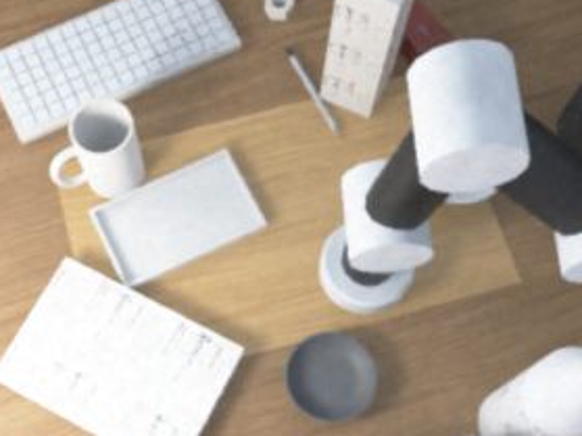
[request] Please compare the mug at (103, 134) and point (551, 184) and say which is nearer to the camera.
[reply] point (551, 184)
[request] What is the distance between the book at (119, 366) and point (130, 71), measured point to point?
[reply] 37.5 cm
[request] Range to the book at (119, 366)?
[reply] 89.5 cm
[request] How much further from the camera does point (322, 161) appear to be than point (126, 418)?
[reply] 15.8 cm
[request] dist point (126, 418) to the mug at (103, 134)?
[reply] 33.6 cm
